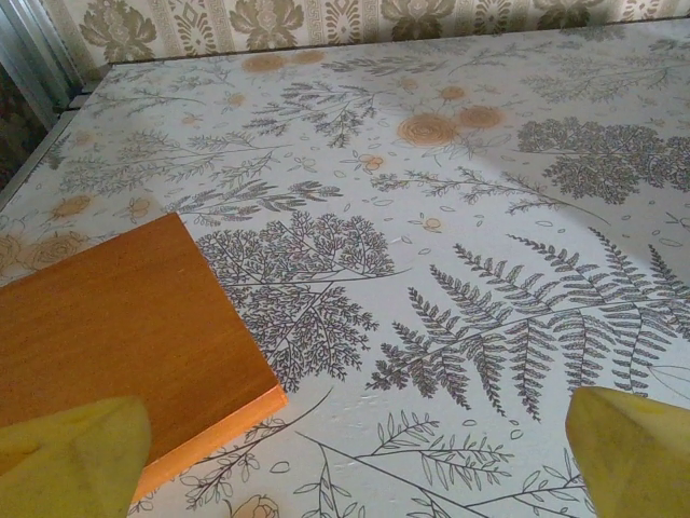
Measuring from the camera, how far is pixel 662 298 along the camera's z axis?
0.620ft

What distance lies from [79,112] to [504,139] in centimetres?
33.4

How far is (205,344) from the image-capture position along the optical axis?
6.63 inches

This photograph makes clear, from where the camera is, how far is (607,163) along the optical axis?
256 millimetres

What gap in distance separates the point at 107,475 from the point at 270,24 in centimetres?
41.5

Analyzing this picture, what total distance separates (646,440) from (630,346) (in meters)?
0.125

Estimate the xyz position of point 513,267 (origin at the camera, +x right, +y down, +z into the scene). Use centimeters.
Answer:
(8.1, 0.4, 20.7)

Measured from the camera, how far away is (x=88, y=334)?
0.574 ft

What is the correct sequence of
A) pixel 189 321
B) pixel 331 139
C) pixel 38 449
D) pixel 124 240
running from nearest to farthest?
pixel 38 449 → pixel 189 321 → pixel 124 240 → pixel 331 139

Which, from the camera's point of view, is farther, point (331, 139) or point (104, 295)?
point (331, 139)

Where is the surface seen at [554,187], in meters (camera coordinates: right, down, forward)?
(0.120, -0.042, 0.244)

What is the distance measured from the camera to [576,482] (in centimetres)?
14.2

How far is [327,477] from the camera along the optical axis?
0.148 m

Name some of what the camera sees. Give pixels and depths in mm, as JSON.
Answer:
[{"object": "orange block", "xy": [119, 324], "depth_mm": 177}]

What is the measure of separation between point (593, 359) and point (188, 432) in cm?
16.0

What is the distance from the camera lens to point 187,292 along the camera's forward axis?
0.186 meters

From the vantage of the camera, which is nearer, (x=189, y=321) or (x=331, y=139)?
(x=189, y=321)

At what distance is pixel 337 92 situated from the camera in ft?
1.105
